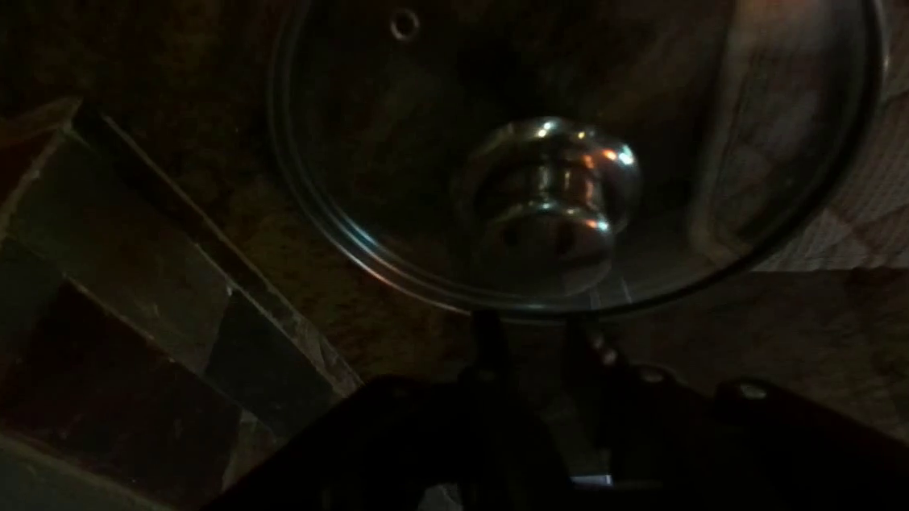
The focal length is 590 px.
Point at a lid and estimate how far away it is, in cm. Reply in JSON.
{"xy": [570, 89], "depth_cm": 19.4}
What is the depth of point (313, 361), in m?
0.326
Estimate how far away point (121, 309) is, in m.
0.214
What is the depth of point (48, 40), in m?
0.200
